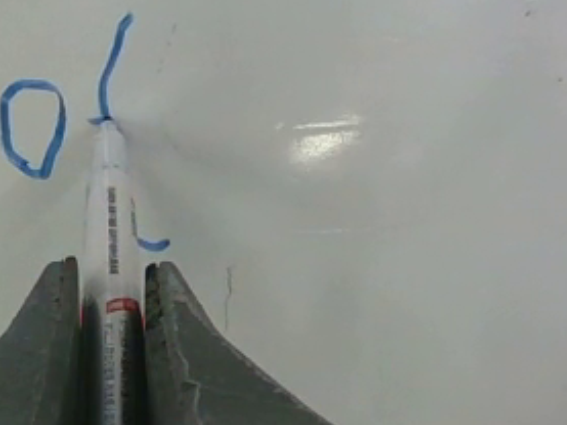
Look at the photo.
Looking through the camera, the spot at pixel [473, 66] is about 22.0 centimeters away.
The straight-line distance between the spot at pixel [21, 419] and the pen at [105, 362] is 3.5 centimeters.
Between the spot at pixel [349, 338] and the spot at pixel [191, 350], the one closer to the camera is the spot at pixel [191, 350].
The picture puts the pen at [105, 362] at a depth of 11.5 centimeters.
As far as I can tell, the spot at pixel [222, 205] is 23.3 centimeters from the camera.
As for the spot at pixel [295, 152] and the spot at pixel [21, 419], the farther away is the spot at pixel [295, 152].
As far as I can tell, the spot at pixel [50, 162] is 22.4 centimeters from the camera.
